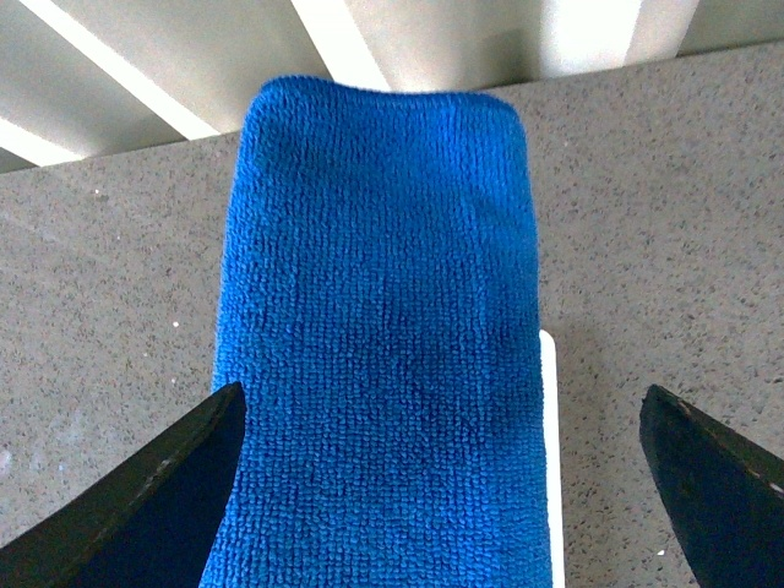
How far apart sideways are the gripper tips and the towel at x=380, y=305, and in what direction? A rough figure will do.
Left: 12 mm
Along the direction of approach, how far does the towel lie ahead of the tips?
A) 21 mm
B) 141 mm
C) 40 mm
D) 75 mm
C) 40 mm
